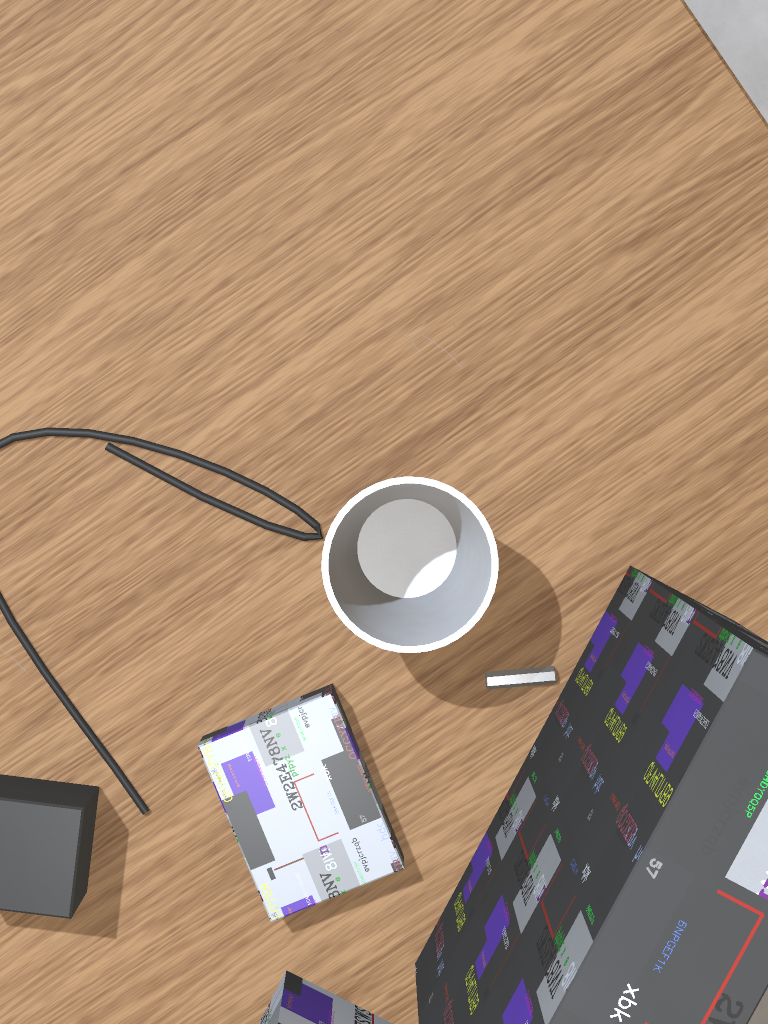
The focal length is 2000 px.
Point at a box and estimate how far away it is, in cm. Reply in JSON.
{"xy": [301, 802], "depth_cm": 93.6}
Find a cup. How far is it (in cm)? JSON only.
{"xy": [410, 564], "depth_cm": 95.5}
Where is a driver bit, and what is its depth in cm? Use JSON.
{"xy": [520, 677], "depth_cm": 95.5}
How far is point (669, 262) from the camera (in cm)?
95.1
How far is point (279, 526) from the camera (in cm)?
95.4
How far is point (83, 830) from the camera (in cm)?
92.2
